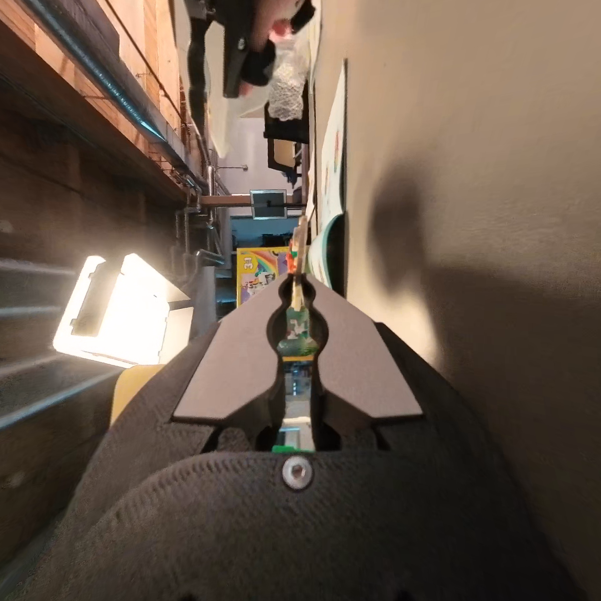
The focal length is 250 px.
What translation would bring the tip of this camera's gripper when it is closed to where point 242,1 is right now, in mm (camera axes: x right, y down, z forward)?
(-38, -182, 14)

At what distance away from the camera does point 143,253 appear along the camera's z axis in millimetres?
3953

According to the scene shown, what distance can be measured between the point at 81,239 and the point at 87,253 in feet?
1.21

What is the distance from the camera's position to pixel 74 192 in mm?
2764

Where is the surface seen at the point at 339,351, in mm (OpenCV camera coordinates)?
(13, 17, 83)

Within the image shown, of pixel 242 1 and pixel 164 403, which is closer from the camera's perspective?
pixel 164 403

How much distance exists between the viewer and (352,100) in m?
0.20

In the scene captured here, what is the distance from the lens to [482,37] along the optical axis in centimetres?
6.4

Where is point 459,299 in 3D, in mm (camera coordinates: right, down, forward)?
(47, 0, 75)

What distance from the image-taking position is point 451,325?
0.08 metres

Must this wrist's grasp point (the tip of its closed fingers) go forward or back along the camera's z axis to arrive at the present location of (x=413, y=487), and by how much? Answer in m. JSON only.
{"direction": "back", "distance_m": 0.104}

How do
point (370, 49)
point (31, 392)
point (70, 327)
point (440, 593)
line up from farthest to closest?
point (31, 392)
point (70, 327)
point (370, 49)
point (440, 593)

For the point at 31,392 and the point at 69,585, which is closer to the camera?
the point at 69,585

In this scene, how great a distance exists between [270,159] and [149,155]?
304.6 centimetres

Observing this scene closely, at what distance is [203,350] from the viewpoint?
0.08 metres

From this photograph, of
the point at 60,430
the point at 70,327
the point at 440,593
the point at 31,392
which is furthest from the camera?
the point at 60,430

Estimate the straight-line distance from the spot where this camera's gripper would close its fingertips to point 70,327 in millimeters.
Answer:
540

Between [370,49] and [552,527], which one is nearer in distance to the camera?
[552,527]

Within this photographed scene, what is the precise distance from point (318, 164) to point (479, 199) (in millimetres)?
443

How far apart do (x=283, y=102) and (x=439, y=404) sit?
2.478ft

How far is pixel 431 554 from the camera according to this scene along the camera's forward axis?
4.1 centimetres

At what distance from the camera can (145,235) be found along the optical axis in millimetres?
3987

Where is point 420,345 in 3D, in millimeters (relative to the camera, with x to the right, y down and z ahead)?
(47, 17, 98)

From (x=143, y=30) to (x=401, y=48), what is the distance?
615.2 centimetres

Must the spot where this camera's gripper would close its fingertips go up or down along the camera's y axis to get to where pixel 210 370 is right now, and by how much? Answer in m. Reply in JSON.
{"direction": "down", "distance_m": 0.036}

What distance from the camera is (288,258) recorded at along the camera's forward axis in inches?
5.92

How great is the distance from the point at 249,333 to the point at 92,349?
1.728 feet
